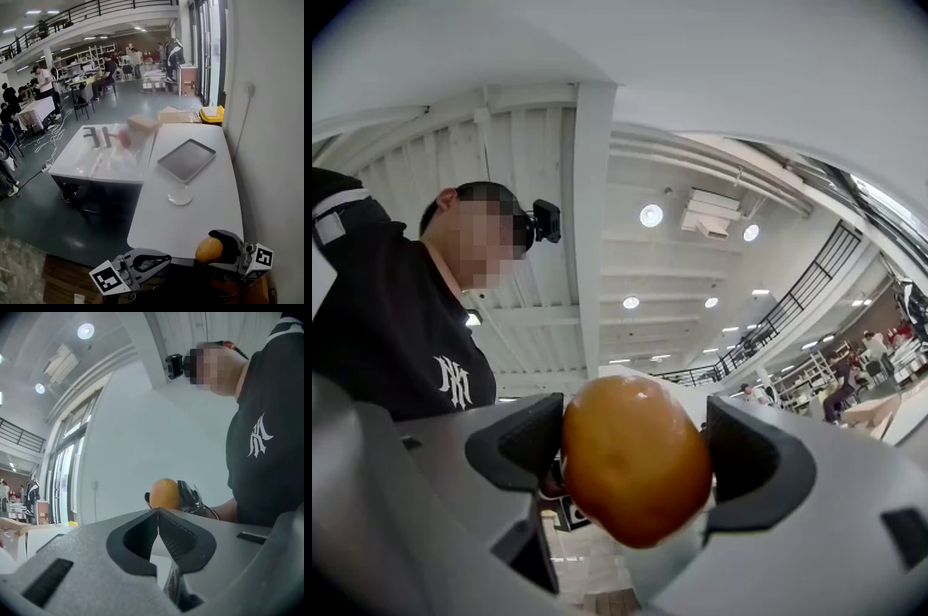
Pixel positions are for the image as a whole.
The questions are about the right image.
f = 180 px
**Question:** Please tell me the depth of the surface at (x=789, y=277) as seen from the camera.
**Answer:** 4177 mm.

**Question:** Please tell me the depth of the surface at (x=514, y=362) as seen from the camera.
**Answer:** 2938 mm.

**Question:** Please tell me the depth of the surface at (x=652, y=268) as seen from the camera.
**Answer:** 5233 mm.

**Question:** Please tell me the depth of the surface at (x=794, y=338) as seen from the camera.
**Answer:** 3894 mm.

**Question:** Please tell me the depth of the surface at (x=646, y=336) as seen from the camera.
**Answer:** 7415 mm.

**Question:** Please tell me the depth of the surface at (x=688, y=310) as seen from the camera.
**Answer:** 6703 mm.

